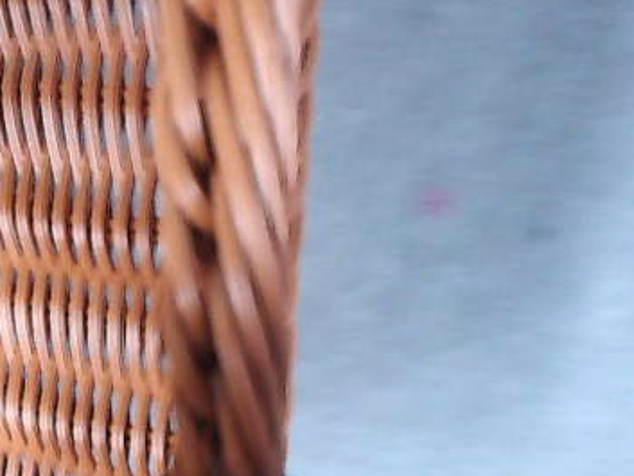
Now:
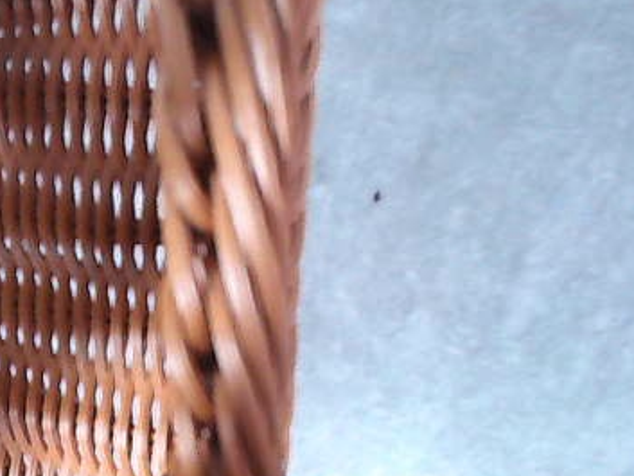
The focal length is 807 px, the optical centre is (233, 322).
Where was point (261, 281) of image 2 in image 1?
moved
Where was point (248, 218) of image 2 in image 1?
moved
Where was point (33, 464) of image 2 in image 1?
moved
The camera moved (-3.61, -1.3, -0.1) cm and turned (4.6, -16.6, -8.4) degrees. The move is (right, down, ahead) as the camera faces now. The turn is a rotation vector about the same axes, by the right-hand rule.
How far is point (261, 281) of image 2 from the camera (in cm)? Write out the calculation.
In image 1: it moved, so can't triangulate
Depth ≈ 8.8 cm
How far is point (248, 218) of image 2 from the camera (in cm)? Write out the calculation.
In image 1: it moved, so can't triangulate
Depth ≈ 8.7 cm
